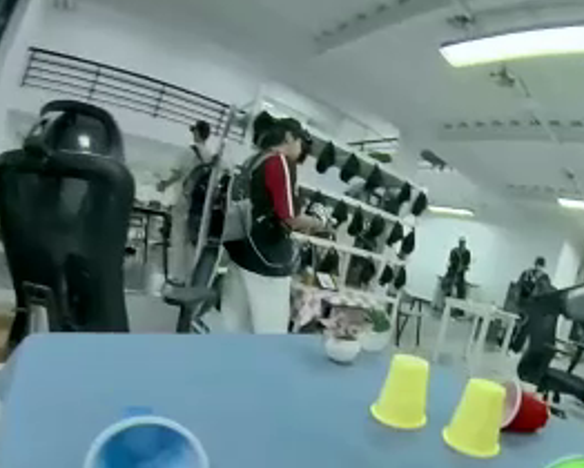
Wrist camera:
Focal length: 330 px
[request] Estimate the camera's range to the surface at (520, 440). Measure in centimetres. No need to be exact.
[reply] 31 cm or so.
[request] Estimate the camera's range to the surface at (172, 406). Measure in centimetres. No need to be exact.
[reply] 34 cm or so.
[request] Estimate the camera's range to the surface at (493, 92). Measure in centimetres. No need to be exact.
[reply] 300 cm or so.
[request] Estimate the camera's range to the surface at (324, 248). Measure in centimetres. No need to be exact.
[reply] 301 cm or so.
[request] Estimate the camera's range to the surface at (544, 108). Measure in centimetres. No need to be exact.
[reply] 278 cm or so.
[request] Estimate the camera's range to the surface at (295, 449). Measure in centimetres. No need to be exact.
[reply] 28 cm or so.
